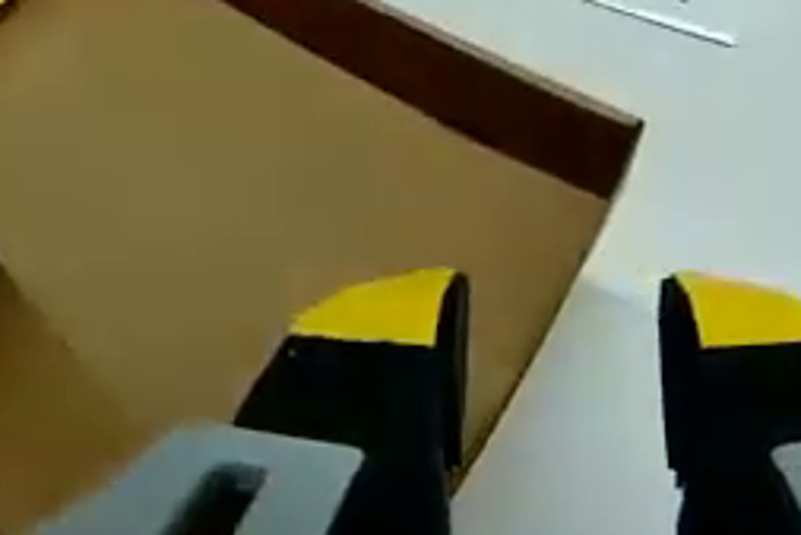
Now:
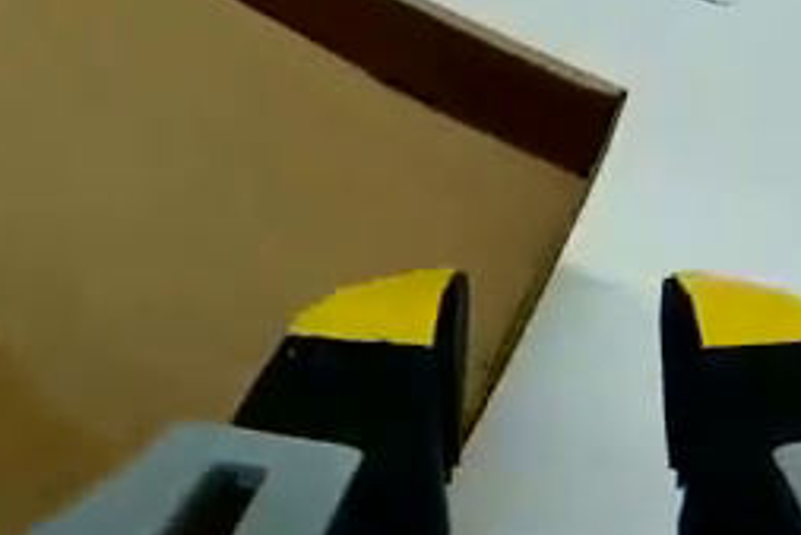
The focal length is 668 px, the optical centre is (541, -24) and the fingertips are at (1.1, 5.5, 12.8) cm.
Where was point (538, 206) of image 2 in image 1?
[560, 226]
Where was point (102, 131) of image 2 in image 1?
[168, 154]
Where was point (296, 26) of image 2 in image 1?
[348, 64]
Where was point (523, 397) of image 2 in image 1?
[541, 405]
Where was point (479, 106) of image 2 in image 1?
[506, 133]
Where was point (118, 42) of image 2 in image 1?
[183, 76]
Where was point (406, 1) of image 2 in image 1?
[441, 40]
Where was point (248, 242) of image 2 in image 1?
[302, 252]
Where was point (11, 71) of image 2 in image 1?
[78, 100]
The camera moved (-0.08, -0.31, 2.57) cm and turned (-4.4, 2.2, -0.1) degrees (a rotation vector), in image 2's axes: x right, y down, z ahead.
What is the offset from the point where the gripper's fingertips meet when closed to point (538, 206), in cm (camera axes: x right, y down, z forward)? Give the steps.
In image 1: (560, 226)
Lens distortion: small
Without the rotation = (560, 226) rotated by (4.4, -2.2, 0.1) degrees = (534, 169)
Shift in y = 169 - 206 = -37 px
Pixels from centre = 169 - (-24) = 193 px
Depth = (focal length * move down - pixels from centre * move ahead) / shift = (668 * (-0.31) - 193 * 2.57) / (-37) = (-207.08 - 496.01) / (-37) = -703.09 / (-37) = 19.0 cm
Right of the camera ~ -0.1 cm
Down from the camera ~ 6.8 cm
Offset = (right, down, depth) - fingertips = (-0.1, 6.8, 19.0) - (1.1, 5.5, 12.8) = (-1.2, 1.3, 6.2) cm
If I closed now, would that point be between the fingertips? no
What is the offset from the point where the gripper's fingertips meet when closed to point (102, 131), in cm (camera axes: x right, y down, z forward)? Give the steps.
In image 1: (168, 154)
Lens distortion: too large to triangulate
Depth ~ 18.4 cm
Right of the camera ~ -14.7 cm
Down from the camera ~ 5.2 cm
Offset = (right, down, depth) - fingertips = (-14.7, 5.2, 18.4) - (1.1, 5.5, 12.8) = (-15.8, -0.3, 5.6) cm
If I closed now, would that point be between the fingertips? no
